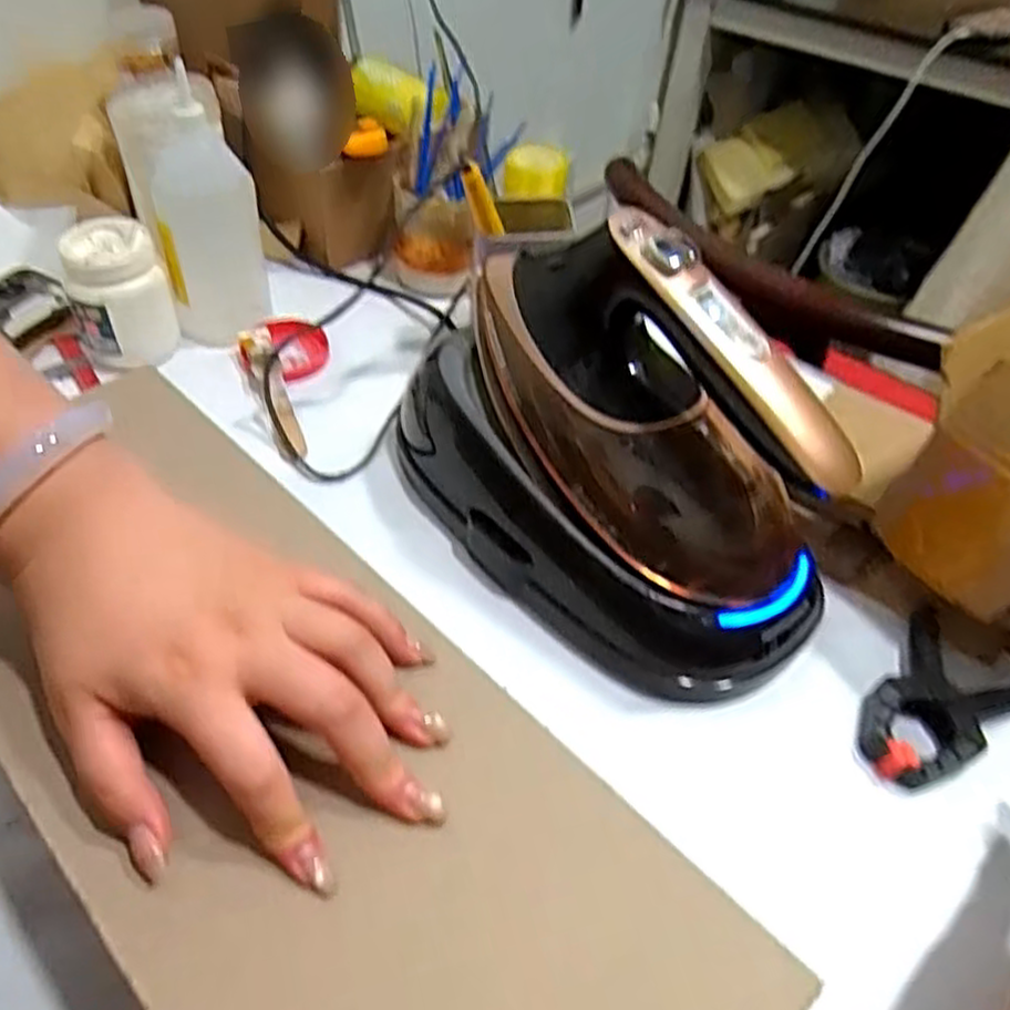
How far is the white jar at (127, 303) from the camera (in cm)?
64.6
